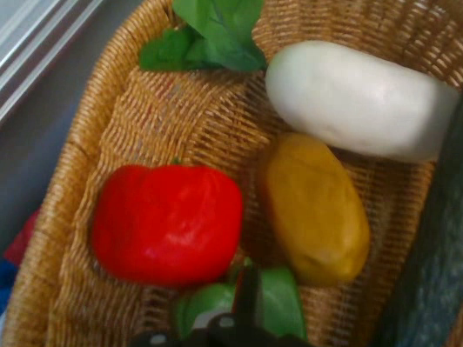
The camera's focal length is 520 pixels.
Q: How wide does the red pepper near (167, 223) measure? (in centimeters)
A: It's about 7.7 centimeters across.
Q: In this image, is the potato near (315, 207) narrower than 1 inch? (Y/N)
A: N.
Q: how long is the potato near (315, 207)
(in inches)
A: It's 3.6 inches long.
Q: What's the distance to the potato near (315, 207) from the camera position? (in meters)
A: About 0.276 meters from the camera.
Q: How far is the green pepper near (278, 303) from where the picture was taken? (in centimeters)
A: About 26.7 centimeters.
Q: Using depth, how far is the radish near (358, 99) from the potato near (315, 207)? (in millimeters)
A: About 72 millimeters.
